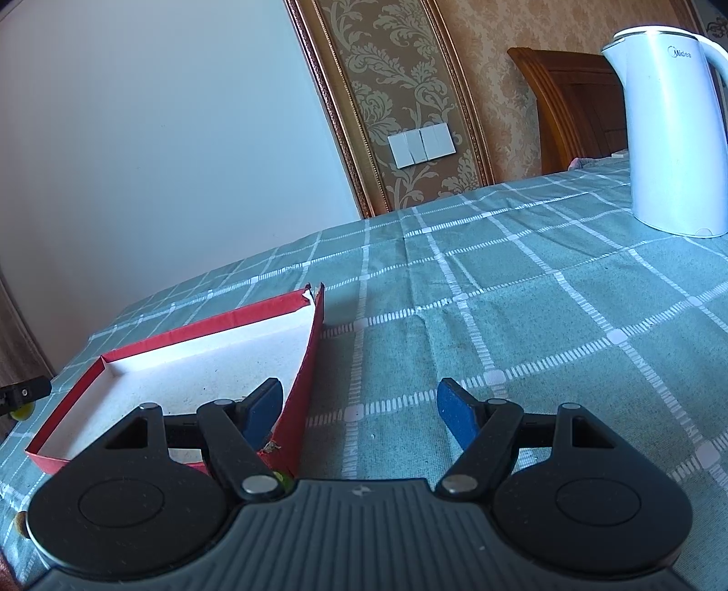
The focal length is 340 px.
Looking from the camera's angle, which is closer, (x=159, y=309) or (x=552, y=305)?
(x=552, y=305)

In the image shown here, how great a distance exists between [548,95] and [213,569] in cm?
116.3

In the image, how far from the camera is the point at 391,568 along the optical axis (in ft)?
0.123

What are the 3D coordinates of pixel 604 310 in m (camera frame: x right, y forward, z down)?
(0.179, 0.205, 0.005)

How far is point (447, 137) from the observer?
82.5cm

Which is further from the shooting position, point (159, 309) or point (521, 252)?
point (159, 309)

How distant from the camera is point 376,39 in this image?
0.690 metres

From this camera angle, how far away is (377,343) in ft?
0.877

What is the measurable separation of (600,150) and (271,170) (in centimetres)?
105.1

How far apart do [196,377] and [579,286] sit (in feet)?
1.170

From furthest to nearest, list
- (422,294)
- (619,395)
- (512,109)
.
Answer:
(512,109) > (422,294) > (619,395)

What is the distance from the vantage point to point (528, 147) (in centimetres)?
93.6

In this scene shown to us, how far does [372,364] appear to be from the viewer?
24.5 centimetres

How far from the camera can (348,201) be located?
0.877 m

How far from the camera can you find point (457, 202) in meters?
0.561

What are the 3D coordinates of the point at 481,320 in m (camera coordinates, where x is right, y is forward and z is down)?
(0.092, 0.251, 0.013)

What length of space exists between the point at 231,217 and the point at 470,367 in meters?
0.813

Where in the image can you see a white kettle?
(673, 132)
